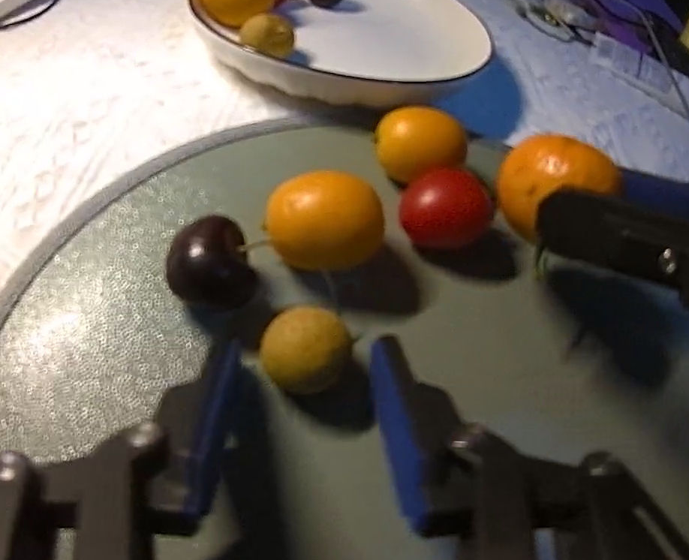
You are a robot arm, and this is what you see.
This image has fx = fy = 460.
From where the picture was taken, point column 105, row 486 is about 2.4 in away.
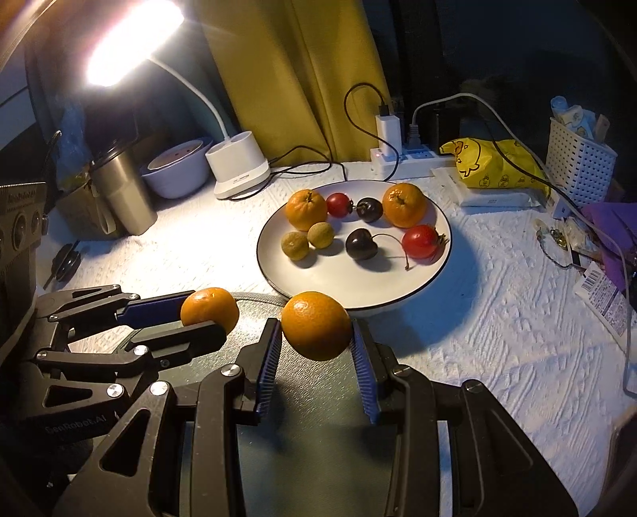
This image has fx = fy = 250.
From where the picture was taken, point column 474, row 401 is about 2.1 in away.
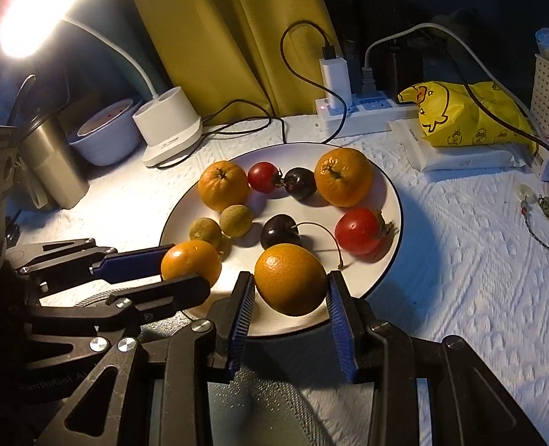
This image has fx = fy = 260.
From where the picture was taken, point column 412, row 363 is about 2.2 in away.
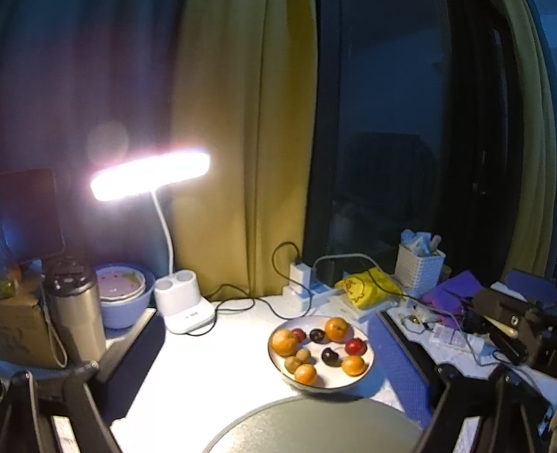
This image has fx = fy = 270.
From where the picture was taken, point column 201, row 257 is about 20.1 in away.
